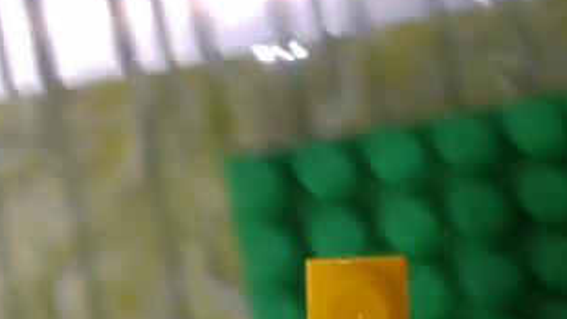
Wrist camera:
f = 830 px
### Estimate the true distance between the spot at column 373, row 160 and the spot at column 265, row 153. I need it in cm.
approximately 4.8cm

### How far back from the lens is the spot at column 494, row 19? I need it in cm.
approximately 42.5cm

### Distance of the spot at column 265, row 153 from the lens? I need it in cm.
approximately 36.9cm

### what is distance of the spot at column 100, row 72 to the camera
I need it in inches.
approximately 17.2in

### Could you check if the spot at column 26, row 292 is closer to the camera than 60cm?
yes

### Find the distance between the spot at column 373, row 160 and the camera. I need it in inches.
approximately 14.3in

